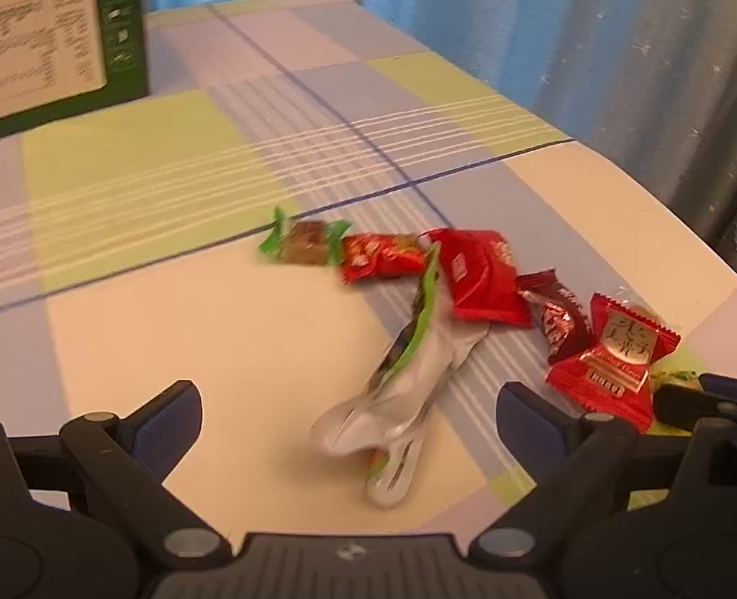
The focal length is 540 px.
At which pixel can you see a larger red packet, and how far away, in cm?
[616,364], 21.8 cm

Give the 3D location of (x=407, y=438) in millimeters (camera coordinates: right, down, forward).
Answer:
(15, 55, 207)

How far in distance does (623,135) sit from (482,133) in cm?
77.1

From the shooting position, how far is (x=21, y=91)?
30.7cm

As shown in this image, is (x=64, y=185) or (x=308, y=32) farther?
(x=308, y=32)

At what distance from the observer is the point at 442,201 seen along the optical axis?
32.3cm

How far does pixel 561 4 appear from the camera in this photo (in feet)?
2.501

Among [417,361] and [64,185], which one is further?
[64,185]

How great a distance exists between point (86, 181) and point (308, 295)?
16.6 cm

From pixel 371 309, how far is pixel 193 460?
0.111 m

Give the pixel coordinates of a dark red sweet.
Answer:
[555, 314]

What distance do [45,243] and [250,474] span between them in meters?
0.177

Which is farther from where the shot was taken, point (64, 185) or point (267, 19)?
point (267, 19)

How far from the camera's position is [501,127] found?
39.5 centimetres

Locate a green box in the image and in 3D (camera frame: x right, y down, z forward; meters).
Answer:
(11, 47), at (-0.248, -0.171, 0.282)

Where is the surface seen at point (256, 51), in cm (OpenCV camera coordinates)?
(-10.3, -22.7, 45.0)

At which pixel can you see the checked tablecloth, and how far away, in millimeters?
[147,307], 244 millimeters

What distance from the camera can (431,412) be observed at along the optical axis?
22.7cm

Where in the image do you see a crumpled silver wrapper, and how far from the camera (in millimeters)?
[399, 386], 208 millimeters

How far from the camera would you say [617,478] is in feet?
0.262

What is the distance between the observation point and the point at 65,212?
0.911 ft

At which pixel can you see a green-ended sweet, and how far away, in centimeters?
[303,241], 27.1 centimeters

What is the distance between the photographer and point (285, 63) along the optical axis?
0.434m
